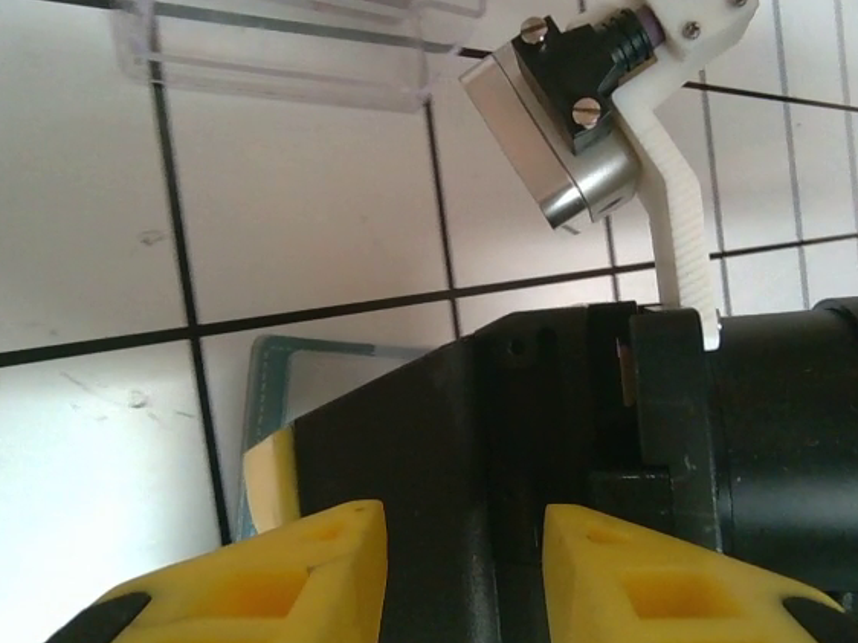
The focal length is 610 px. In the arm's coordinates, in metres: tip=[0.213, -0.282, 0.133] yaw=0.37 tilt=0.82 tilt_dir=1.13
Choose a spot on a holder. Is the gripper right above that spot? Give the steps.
Holder: pixel (299, 378)
Spot straight below the gripper: (427, 517)
Offset right in the picture ~ 0.023 m, ignoring height (the point only appears left of the landing spot because of the viewpoint)
Offset up in the picture ~ 0.019 m
Picture right, in the arm's axes = (cos(yaw), sin(yaw)) = (cos(0.37), sin(0.37)) = (0.932, 0.362)
Picture up, in the arm's axes = (-sin(yaw), cos(yaw)) = (-0.362, 0.932)
Move = offset right * picture right + offset up * picture up = 0.023 * (0.932, 0.362) + 0.019 * (-0.362, 0.932) = (0.015, 0.026) m
Goal = tip + move = (0.213, -0.282) + (0.015, 0.026) = (0.228, -0.256) m
Length of the move = sqrt(0.015**2 + 0.026**2) = 0.030 m
Lined up (within 0.02 m)? 0.030 >= 0.02, so no
